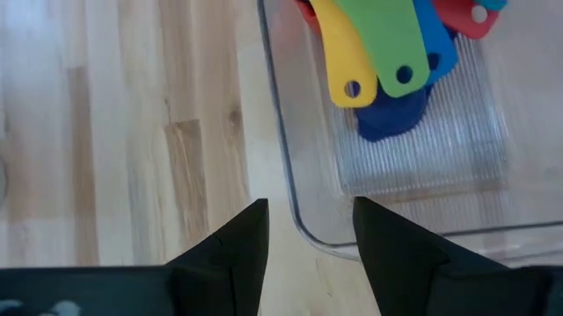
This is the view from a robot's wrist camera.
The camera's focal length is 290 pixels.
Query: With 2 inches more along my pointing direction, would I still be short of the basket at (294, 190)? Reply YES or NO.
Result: YES
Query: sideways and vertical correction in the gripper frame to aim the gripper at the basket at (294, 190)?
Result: 0.1 inches left and 2.0 inches down
